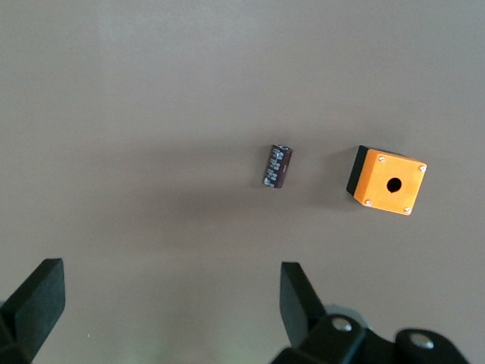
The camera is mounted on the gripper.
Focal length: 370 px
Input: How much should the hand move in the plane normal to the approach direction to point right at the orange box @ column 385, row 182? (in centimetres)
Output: right 27.3 cm and down 4.5 cm
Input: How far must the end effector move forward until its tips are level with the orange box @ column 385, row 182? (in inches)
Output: about 13.6 in
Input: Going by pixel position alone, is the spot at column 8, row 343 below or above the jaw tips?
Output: below
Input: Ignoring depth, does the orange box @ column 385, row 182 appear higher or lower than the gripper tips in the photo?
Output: higher
